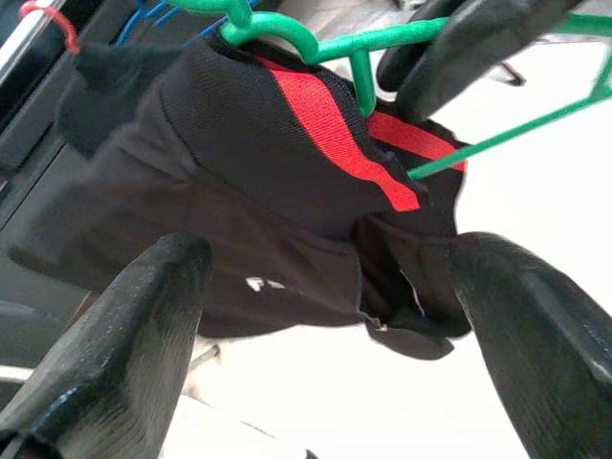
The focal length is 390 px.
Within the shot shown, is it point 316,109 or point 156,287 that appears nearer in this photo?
point 156,287

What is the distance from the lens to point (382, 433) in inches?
31.20

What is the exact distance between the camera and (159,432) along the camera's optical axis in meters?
0.071

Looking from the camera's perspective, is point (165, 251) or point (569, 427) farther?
point (165, 251)

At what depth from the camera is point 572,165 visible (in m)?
0.830

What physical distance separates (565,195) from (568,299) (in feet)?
2.960

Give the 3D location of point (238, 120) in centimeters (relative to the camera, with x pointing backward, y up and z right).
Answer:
(-12.6, 3.5, -2.3)

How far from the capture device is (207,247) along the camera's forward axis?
9.8 centimetres

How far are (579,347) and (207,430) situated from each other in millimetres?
1116

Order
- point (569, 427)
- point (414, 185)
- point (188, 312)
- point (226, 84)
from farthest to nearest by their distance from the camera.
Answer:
point (414, 185)
point (226, 84)
point (188, 312)
point (569, 427)

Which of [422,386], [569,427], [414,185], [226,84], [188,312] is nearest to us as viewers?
[569,427]

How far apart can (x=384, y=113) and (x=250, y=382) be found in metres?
0.975

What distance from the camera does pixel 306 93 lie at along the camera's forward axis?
11.5 cm

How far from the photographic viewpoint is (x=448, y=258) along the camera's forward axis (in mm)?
103

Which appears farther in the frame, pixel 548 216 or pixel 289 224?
pixel 548 216

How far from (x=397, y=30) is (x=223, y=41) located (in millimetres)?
53

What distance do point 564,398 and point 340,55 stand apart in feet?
0.326

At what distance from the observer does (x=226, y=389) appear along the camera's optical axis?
1.027 m

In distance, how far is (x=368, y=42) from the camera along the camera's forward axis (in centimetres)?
11.4

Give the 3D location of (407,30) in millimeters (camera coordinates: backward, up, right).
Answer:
(-121, 62, 31)

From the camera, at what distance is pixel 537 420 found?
6.7 cm

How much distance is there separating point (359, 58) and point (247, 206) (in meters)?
0.077

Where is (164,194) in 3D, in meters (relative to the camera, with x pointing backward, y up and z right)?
(-0.168, 0.015, -0.063)
